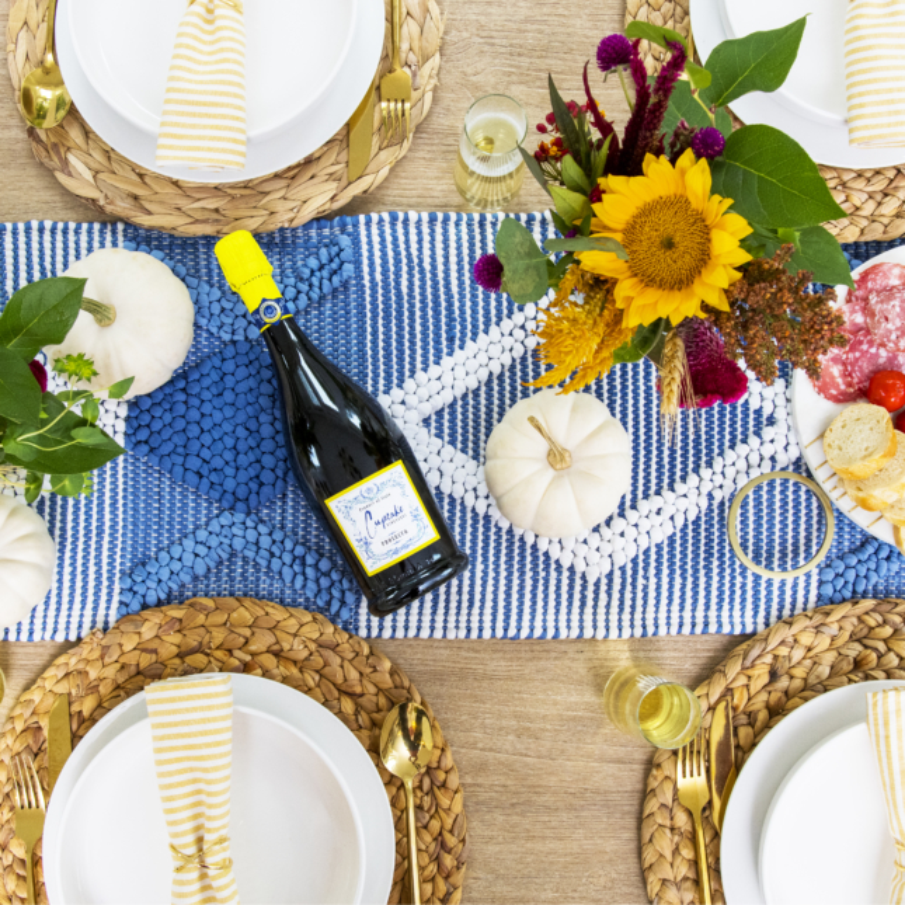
### Which lies at the greater depth: the gold knife near (721,761) or the flower arrangement near (676,229)? Reply in plain English.
The gold knife sits farther back.

### What's the z-distance of the white pumpkin near (135,320) from the camera? Reply in plain English.
Close to 80.6 cm.

### What's the white pumpkin near (135,320)'s width? Reply in plain English.
roughly 11.8 cm

### The round white dinner plate near (271,810) from the flower arrangement near (676,229), distance? Reply in plain English.
Roughly 55.5 cm.

### The flower arrangement near (676,229) — how wide is it in reality? Reply in plain English.
I'd say 25.1 cm.

